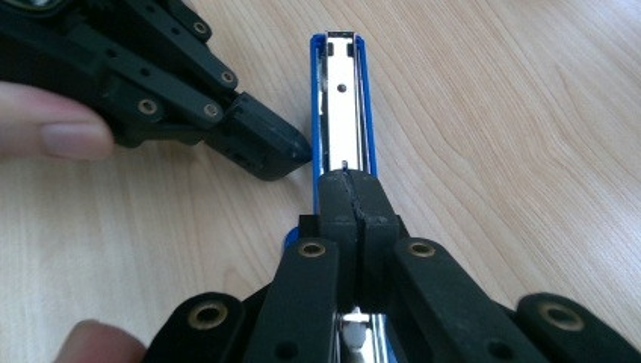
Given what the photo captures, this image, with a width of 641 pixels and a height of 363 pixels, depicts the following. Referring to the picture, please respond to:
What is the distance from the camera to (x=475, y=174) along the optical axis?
0.560 feet

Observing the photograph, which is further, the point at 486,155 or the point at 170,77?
the point at 486,155

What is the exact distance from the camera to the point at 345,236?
0.078 meters

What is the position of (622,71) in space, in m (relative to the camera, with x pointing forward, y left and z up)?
(0.208, -0.193, 0.070)

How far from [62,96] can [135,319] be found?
90 millimetres

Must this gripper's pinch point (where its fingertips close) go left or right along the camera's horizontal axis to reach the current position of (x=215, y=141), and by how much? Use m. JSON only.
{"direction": "left", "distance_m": 0.049}

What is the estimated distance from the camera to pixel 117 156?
161 millimetres

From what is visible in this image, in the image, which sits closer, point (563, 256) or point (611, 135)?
point (563, 256)

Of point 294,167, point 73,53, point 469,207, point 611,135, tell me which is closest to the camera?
point 73,53

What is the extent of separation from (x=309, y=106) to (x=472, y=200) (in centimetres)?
9.8

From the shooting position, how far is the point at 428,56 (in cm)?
20.2

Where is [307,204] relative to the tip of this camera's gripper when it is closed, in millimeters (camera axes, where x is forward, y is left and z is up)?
(46, 15, -5)

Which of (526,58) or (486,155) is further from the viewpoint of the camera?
(526,58)

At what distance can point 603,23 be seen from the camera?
22.6 cm

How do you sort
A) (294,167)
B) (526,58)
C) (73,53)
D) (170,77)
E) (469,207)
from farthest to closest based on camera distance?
(526,58), (469,207), (294,167), (170,77), (73,53)

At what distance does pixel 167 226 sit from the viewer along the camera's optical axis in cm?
14.9

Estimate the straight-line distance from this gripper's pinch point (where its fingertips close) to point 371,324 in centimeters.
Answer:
4.0

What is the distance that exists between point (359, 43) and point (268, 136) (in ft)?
0.182

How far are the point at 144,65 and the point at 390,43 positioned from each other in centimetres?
15.0

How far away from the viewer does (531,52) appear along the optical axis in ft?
0.690

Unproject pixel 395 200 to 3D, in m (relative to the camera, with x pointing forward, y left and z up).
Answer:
(0.162, -0.037, -0.009)

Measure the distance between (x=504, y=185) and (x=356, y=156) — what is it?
0.101 m

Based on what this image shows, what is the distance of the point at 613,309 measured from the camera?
5.81 inches

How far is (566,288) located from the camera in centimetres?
15.0

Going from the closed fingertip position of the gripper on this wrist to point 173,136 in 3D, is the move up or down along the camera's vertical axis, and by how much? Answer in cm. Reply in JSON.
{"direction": "up", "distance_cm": 2.2}

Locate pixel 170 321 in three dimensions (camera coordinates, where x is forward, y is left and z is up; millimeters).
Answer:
(55, 25, -24)

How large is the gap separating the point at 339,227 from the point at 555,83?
20.0 cm
